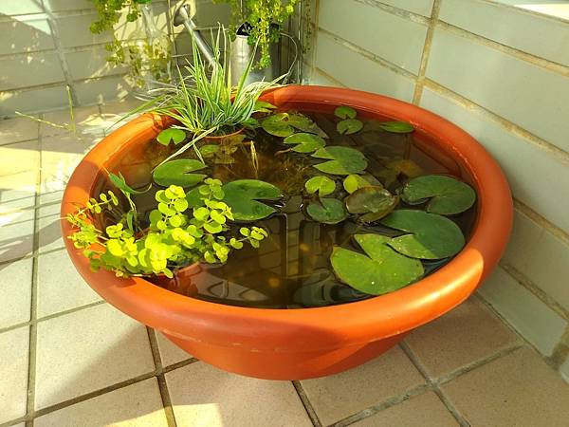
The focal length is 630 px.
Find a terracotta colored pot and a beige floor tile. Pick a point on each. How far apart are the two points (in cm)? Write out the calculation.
Terracotta colored pot: pixel (308, 325), depth ≈ 69.8 cm
Beige floor tile: pixel (88, 353), depth ≈ 94.9 cm
Offset in the image plane ≈ 33.2 cm
Depth offset = 94.9 - 69.8 = 25.1 cm
Distance = sqrt(offset in the image plane^2 + depth offset^2) = sqrt(33.2^2 + 25.1^2) = 41.6 cm
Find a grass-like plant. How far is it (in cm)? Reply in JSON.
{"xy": [207, 98], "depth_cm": 108.1}
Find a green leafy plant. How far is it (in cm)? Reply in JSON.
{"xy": [162, 233], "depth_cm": 78.0}
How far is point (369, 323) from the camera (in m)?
0.708
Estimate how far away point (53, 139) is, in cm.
146.2
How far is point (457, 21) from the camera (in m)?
0.966
